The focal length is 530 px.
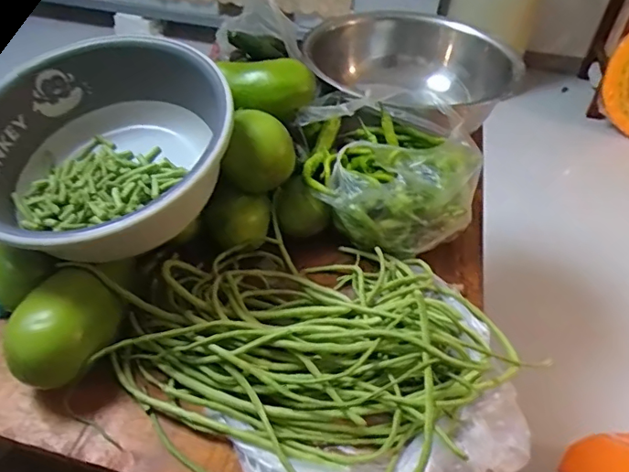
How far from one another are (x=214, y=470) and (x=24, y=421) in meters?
0.20

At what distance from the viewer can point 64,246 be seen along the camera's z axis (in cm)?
47.6

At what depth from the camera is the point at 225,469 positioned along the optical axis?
1.653 ft

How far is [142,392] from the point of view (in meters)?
0.53

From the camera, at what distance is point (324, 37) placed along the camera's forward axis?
961 millimetres

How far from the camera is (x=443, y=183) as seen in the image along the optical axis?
2.160 feet

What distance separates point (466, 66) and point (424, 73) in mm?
95

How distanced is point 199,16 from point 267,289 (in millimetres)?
2055

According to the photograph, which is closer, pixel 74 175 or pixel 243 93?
pixel 74 175

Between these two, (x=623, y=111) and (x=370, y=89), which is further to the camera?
(x=623, y=111)

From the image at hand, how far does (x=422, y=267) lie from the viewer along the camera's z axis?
26.34 inches

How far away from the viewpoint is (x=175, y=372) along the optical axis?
0.55 m

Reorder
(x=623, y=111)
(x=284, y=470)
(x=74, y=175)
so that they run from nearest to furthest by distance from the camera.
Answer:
(x=284, y=470) → (x=74, y=175) → (x=623, y=111)

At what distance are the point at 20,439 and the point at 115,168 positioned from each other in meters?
0.32

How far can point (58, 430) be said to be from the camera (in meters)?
0.51

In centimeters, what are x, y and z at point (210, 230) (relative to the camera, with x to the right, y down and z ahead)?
(-13.0, -0.8, 64.9)

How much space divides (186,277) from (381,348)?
24.2cm

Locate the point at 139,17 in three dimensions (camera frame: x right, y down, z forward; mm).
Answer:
(-842, -1050, 2460)

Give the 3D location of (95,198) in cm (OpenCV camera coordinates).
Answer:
(-25.3, -4.3, 59.3)

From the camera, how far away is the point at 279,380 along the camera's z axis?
0.53 m

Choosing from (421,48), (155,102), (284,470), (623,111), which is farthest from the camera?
(623,111)

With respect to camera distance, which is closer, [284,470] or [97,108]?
[284,470]

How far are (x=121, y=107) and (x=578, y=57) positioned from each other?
2121mm
